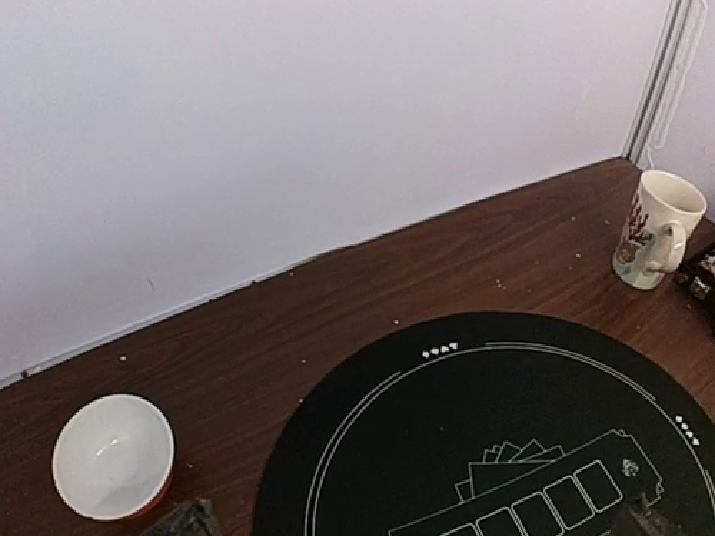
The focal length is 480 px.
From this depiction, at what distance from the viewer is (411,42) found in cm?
48.8

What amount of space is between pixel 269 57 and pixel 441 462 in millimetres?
408

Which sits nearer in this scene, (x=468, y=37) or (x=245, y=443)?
(x=245, y=443)

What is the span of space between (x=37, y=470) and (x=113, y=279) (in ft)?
0.721

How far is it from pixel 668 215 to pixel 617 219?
8.30 inches

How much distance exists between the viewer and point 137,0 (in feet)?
1.092

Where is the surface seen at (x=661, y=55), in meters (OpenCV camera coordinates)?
(0.543, -0.402, 0.700)

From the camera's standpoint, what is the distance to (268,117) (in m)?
0.469

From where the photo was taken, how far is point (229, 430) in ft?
1.409

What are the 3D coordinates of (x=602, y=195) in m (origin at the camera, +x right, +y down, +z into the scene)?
(0.403, -0.125, 0.720)

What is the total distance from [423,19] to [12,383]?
621mm

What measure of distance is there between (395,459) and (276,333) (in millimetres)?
191

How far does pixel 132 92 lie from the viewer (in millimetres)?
381

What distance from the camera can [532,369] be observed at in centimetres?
47.4

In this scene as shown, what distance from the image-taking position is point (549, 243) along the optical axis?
626mm

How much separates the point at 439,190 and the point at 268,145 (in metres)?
0.269

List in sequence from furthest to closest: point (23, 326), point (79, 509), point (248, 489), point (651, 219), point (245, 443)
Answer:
point (651, 219) → point (23, 326) → point (245, 443) → point (248, 489) → point (79, 509)

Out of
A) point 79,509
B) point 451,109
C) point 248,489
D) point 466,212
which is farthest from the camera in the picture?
point 466,212

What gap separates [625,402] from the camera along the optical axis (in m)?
0.437

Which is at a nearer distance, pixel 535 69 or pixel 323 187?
pixel 323 187

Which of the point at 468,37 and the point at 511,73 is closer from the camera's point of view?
the point at 468,37

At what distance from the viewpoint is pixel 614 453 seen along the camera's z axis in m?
0.395

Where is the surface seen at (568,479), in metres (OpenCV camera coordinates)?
(0.190, 0.194, 0.381)
